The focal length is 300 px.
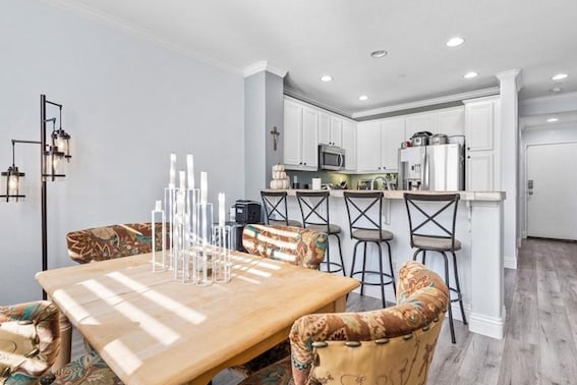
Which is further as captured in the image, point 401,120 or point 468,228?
point 401,120

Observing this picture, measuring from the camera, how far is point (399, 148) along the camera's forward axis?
212 inches

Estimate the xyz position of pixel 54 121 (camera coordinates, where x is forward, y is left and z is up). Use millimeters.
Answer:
(2387, 1865, 567)

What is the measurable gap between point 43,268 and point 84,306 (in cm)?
160

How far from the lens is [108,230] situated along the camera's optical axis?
188 cm

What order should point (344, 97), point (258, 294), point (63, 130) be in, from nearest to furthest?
point (258, 294), point (63, 130), point (344, 97)

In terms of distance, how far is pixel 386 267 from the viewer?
2956 mm

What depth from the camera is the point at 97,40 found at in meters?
2.67

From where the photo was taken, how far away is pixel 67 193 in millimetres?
2517

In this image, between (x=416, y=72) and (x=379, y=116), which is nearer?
(x=416, y=72)

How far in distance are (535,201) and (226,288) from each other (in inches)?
311

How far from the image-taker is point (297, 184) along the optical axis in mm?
5102

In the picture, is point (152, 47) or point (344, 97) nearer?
point (152, 47)

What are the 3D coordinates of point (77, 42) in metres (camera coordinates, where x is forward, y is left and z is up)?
(2.56, 1.81, 1.30)

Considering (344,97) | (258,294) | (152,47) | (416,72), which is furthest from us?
(344,97)

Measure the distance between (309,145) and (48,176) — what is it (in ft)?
11.0

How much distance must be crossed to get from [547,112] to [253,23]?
543 centimetres

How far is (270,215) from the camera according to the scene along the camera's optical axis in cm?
370

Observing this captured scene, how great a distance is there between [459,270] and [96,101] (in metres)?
3.52

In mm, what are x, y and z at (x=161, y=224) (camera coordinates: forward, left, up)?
(2158, 913, -228)

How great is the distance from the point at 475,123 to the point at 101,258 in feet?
16.3

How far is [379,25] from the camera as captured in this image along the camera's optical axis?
2803 millimetres

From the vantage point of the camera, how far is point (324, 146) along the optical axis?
5.05 m
